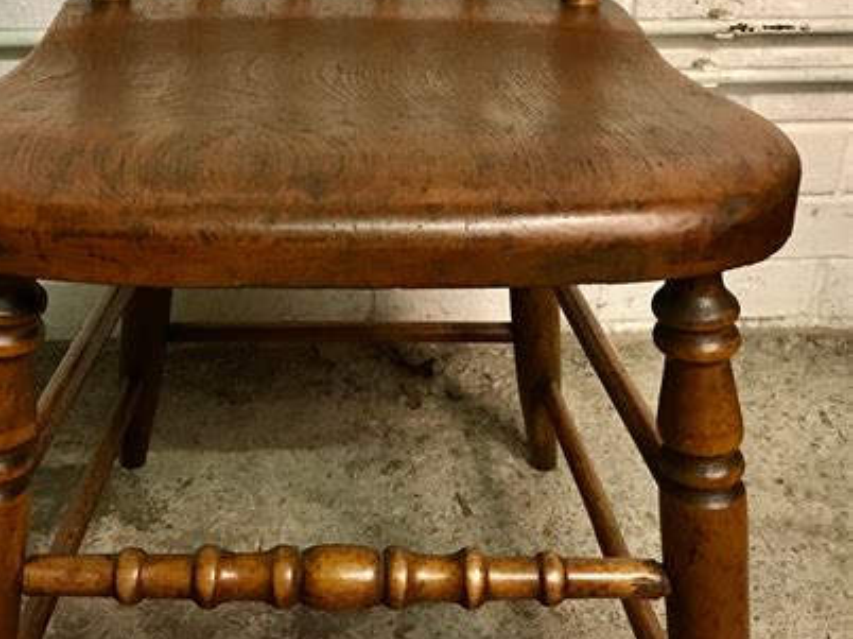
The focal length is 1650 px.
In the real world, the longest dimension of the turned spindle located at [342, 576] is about 31.1 cm.
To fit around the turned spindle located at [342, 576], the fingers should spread 3.1 cm.
